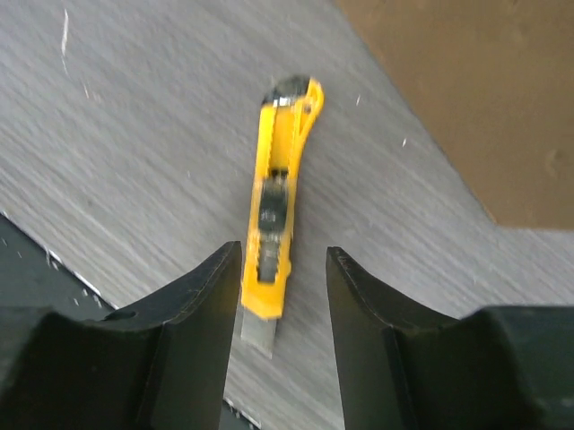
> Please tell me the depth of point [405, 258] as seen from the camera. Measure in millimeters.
192 mm
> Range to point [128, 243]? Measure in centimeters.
19.2 cm
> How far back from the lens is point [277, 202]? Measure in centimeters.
18.1 cm
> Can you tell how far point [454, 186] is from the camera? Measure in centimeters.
19.3 cm
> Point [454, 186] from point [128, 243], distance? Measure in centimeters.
18.2 cm
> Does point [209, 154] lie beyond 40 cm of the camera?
nope
